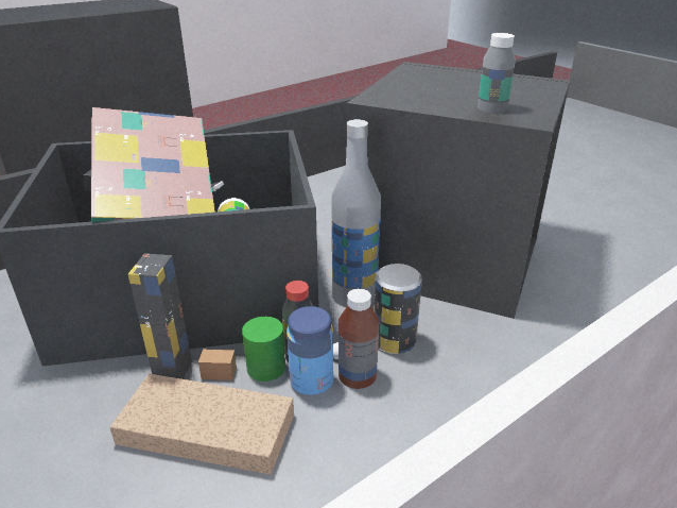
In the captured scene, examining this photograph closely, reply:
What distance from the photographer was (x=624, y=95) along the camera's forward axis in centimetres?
176.4

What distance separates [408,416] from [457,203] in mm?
320

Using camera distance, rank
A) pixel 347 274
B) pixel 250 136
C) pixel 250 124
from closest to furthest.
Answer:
1. pixel 347 274
2. pixel 250 136
3. pixel 250 124

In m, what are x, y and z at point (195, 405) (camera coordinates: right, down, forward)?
(-0.178, 0.190, 0.723)

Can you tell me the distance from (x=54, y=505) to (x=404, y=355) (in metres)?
0.477

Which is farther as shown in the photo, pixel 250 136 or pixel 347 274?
pixel 250 136

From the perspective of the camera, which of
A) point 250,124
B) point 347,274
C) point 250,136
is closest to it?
point 347,274

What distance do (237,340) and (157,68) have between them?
1.278m

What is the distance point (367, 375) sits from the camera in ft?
2.559

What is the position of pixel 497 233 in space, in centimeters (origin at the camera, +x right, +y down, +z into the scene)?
(23.9, -3.1, 85.4)

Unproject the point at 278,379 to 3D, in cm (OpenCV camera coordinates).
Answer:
(-8.3, 17.6, 80.4)

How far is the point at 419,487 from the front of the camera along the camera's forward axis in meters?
0.254

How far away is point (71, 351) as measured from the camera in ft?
2.710

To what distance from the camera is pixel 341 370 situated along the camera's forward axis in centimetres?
78.8

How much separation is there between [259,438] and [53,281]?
0.345m

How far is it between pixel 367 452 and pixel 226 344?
0.285 metres

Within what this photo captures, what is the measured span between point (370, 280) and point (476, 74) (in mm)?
403

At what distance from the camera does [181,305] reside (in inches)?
32.16

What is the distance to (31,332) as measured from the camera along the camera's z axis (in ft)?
2.618

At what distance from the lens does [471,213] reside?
2.806ft

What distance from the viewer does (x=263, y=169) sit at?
3.416 ft
